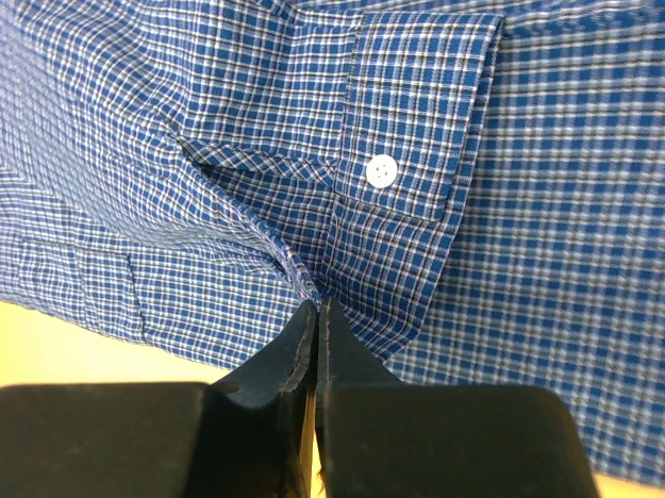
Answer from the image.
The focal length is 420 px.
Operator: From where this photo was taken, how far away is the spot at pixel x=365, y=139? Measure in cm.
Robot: around 16.9 centimeters
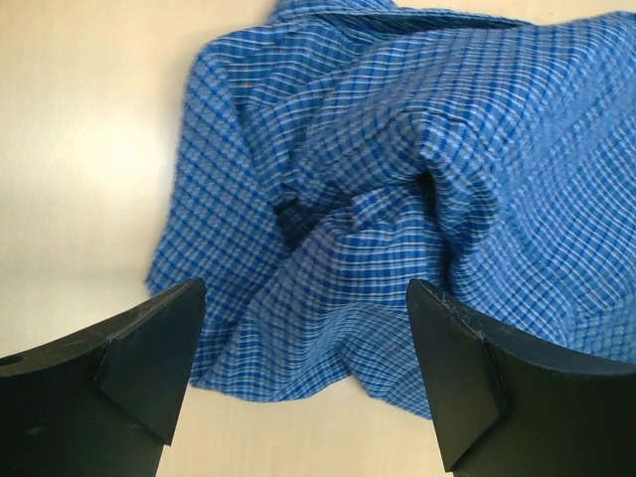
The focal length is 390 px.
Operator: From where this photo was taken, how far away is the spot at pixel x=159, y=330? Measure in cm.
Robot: around 10.9 centimeters
